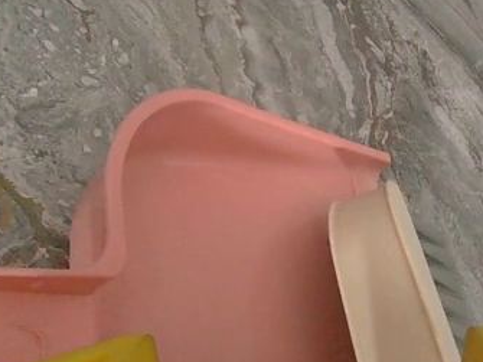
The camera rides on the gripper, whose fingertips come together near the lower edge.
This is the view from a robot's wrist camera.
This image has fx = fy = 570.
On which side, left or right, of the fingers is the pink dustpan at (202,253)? Pretty sure it's left.
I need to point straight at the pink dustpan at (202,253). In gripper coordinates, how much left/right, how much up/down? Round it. Go 3 cm to the left and 3 cm down.
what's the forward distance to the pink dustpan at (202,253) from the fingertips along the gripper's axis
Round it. 7 cm ahead.
